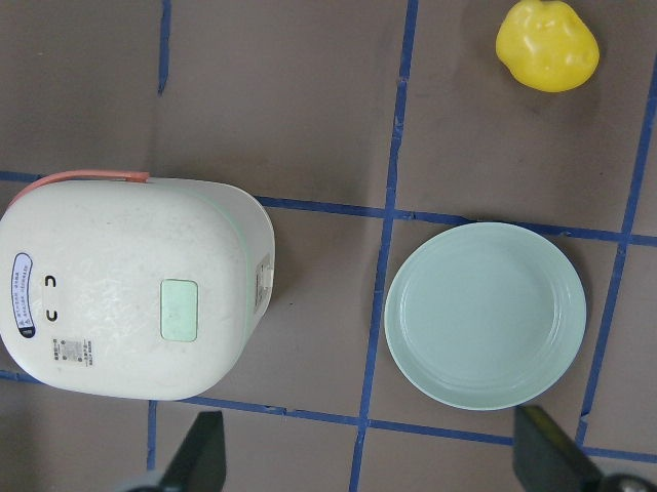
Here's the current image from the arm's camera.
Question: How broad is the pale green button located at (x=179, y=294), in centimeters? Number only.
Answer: 2.5

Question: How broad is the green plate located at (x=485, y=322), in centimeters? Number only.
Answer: 20.3

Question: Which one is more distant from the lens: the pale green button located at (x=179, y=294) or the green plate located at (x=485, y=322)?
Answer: green plate

